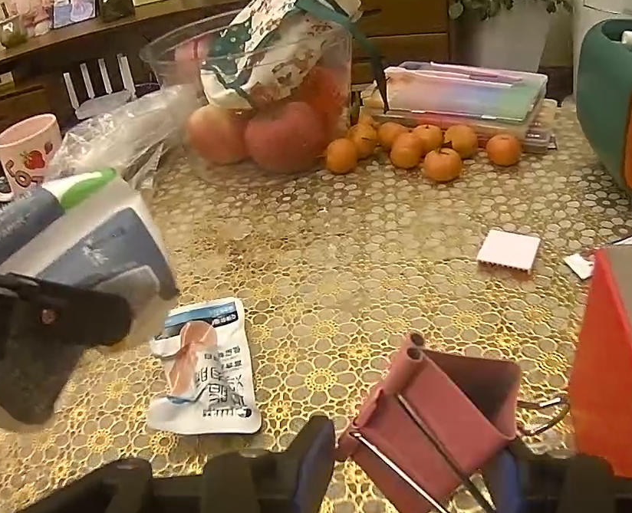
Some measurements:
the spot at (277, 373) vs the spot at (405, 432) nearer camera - The spot at (405, 432)
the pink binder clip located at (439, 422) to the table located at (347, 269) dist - 33 cm
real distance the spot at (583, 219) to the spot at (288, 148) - 29 cm
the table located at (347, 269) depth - 44 cm
